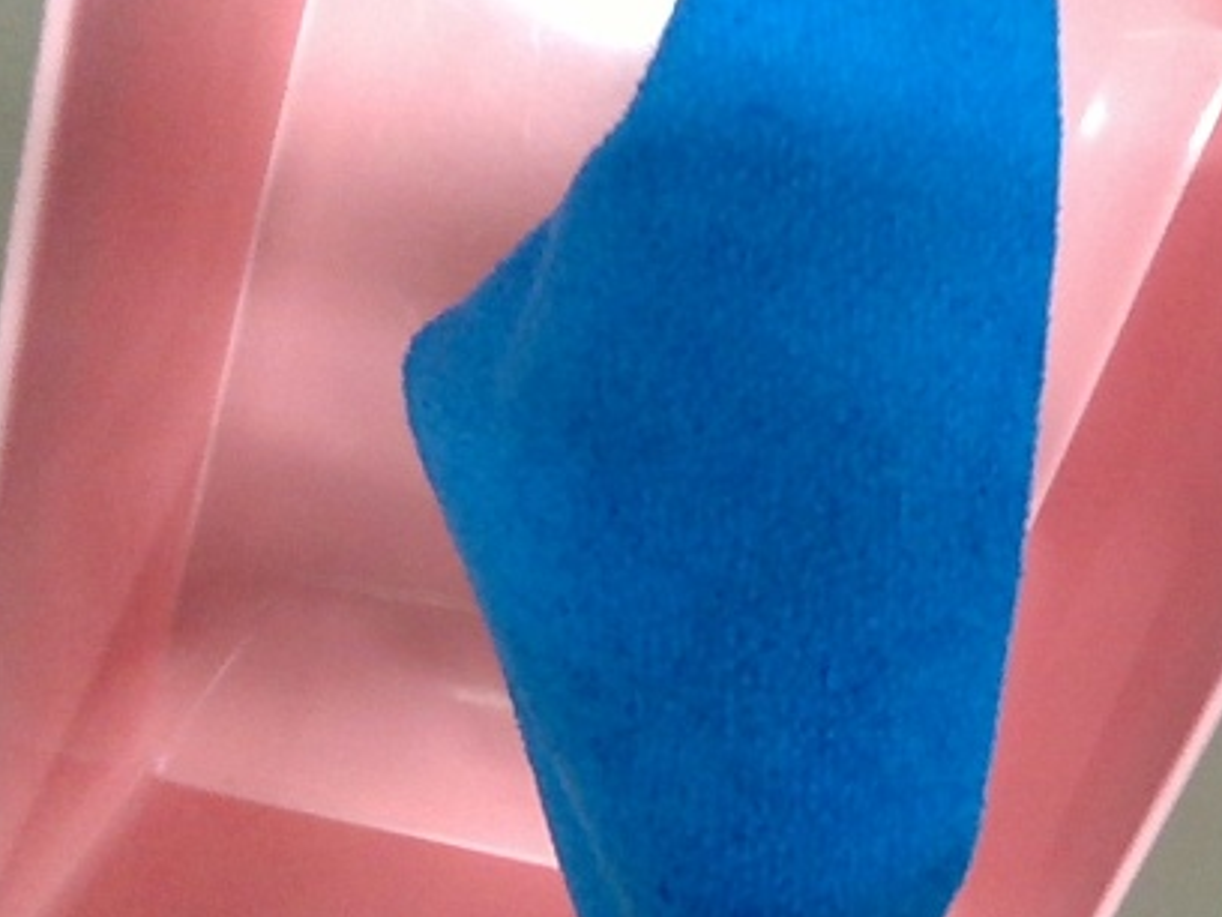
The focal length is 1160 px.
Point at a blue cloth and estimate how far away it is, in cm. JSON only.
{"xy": [726, 424], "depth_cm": 11.6}
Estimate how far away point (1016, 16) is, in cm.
11.9
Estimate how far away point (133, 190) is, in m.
0.213
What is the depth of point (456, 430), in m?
0.123
